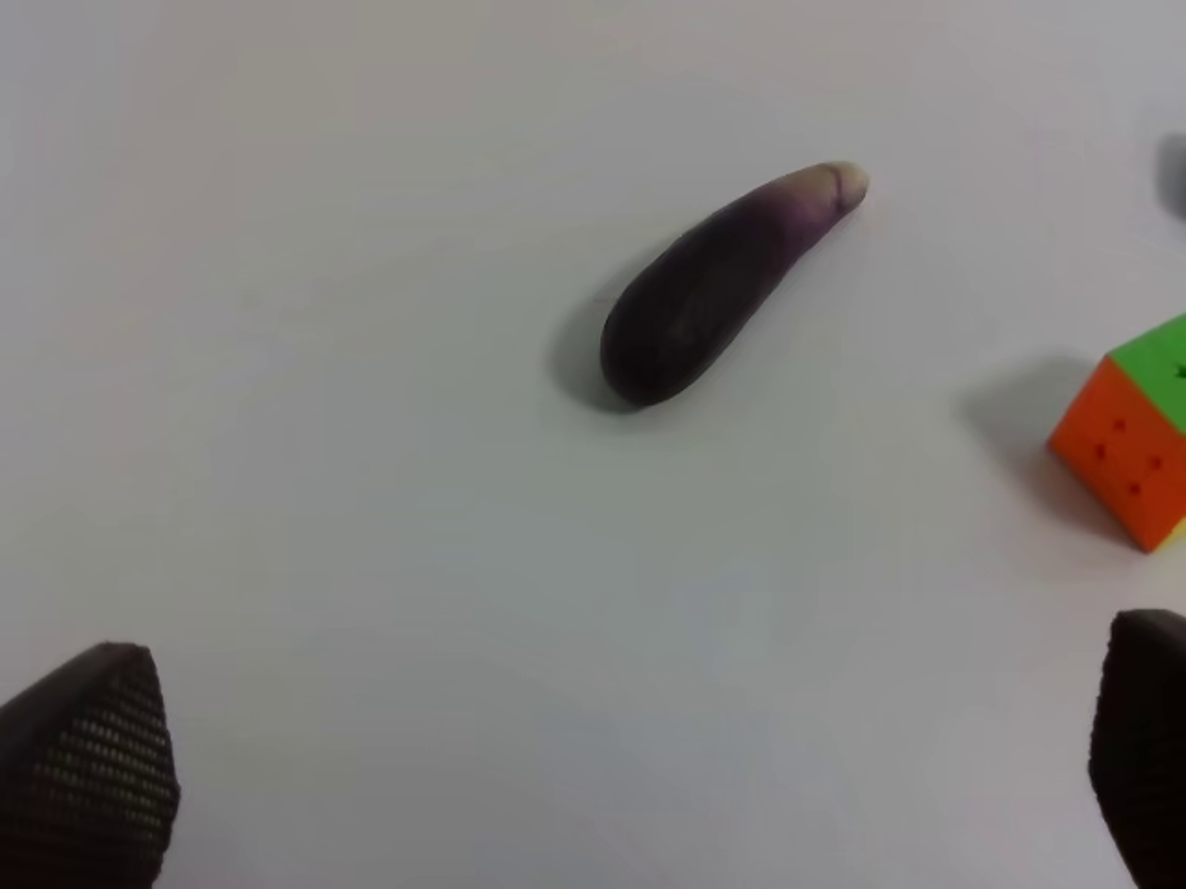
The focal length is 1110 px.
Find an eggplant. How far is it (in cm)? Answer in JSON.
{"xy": [677, 315], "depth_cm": 29.3}
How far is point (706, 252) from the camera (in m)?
0.300
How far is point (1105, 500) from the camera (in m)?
0.280
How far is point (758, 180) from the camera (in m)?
0.363
